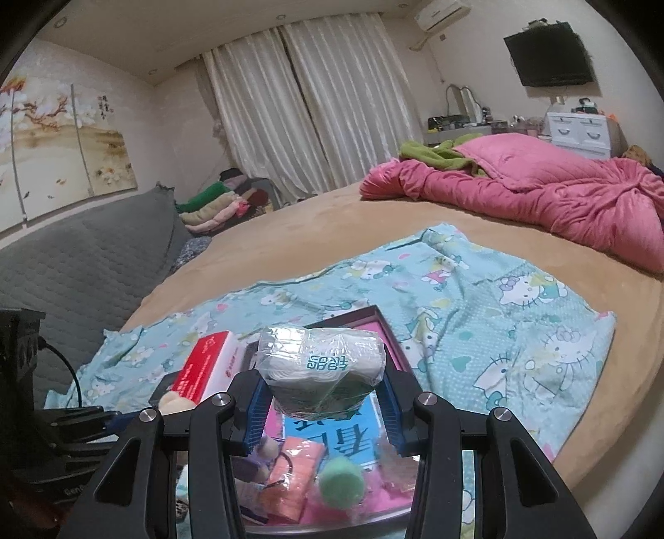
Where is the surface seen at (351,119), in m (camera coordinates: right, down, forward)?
(0.276, -1.863, 2.467)

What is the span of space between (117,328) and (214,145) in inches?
95.14

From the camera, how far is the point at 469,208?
2.186 feet

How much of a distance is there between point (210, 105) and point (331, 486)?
10.814ft

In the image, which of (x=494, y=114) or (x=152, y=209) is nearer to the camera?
(x=152, y=209)

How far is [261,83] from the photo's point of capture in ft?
7.01

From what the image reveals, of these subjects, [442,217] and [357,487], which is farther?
[442,217]

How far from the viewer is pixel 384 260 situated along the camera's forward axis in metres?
0.60

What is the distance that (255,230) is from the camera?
1389 mm

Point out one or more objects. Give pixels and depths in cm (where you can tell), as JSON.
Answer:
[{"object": "orange packet", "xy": [293, 469], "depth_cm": 20.3}, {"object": "green pompom", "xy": [342, 485], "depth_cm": 16.4}, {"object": "clear-wrapped tissue packet", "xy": [320, 365]}]

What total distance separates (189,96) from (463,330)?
338.2cm

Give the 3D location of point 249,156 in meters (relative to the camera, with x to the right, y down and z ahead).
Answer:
(-0.858, -1.407, 2.477)

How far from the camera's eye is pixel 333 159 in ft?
8.67

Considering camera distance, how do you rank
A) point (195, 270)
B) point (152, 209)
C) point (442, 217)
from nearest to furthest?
point (442, 217) → point (195, 270) → point (152, 209)

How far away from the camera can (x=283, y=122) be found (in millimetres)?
2388

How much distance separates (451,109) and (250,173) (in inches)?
105.20

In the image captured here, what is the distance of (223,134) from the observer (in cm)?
237.4

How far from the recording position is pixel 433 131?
252.5 cm
